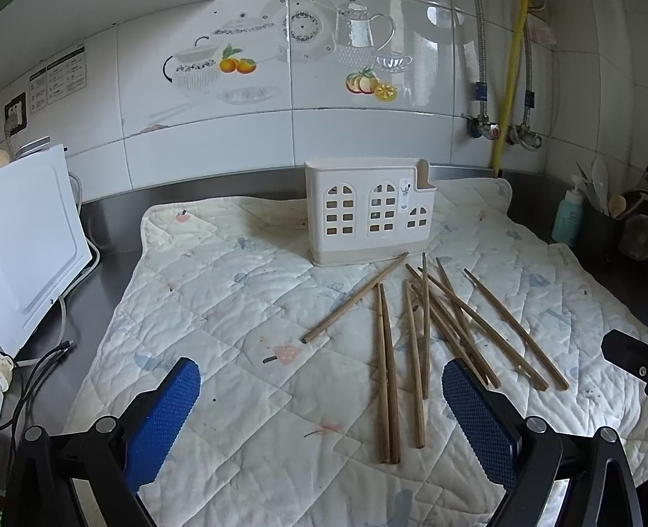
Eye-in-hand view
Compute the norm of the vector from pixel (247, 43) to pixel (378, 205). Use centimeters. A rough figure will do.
37
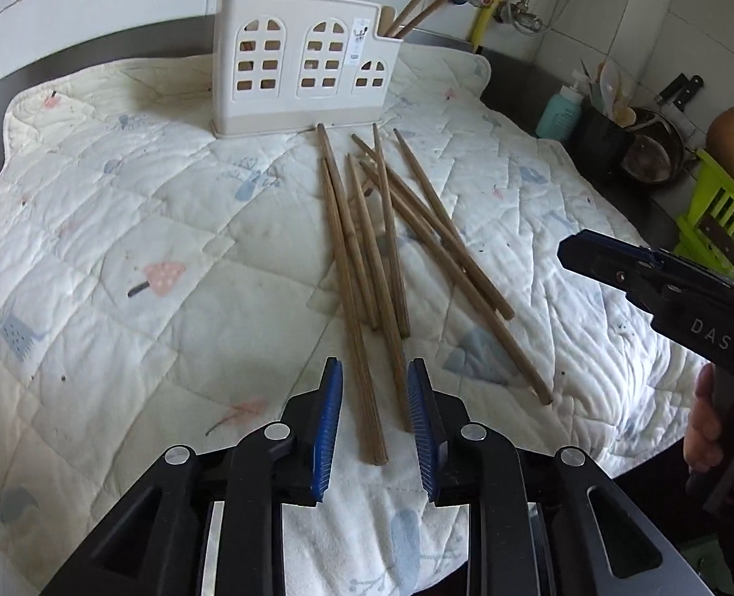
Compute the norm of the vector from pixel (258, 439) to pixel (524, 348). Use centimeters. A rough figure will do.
16
